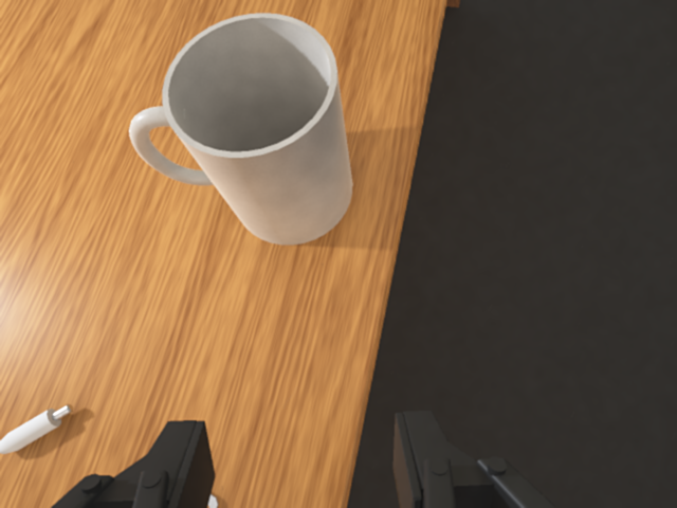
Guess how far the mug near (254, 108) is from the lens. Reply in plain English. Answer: The z-distance from the camera to the mug near (254, 108) is 0.278 meters.
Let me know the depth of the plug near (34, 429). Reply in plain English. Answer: The estimated depth of the plug near (34, 429) from the camera is 0.255 meters.
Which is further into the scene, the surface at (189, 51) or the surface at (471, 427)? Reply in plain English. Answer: Of the surface at (189, 51) and the surface at (471, 427), the one sitting further away is the surface at (471, 427).
